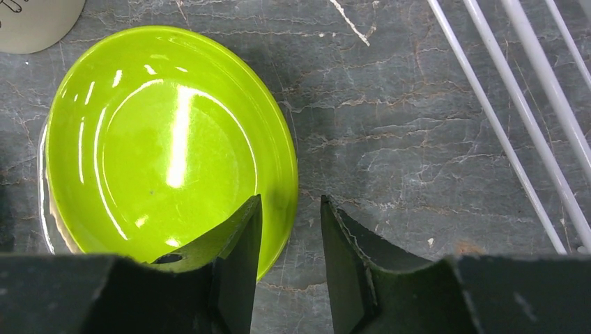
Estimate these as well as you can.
If the robot shifts sideways to the camera's left, does it go away from or toward the mug?

toward

To group a napkin with the mug, which side of the photo, right or left, should it be placed on?

left

